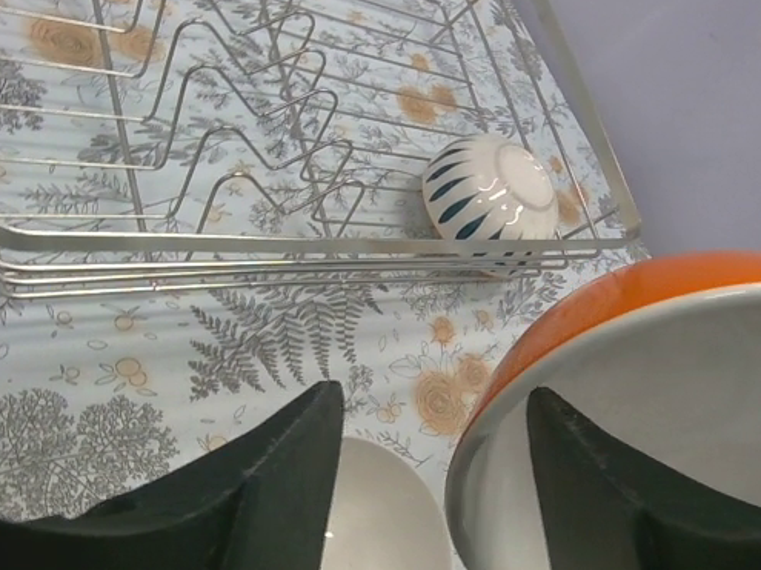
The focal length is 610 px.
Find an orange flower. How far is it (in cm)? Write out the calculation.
Location: (414, 105)
Endpoints: (399, 89), (431, 122)
Size in pixels = sqrt((431 - 399)^2 + (122 - 89)^2) = 46 px
Physical size ≈ 3.8 cm
Distance = focal length * physical size / size in pixels = 610 * 3.8 / 46 = 50.4 cm
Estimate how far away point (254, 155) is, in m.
0.40
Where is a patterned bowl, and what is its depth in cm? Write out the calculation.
Location: (486, 189)
Endpoints: (423, 186), (552, 186)
Size in pixels = 552 - 423 = 129 px
Physical size ≈ 9.5 cm
Distance = focal length * physical size / size in pixels = 610 * 9.5 / 129 = 44.9 cm
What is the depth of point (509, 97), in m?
0.62
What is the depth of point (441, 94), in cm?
54.6
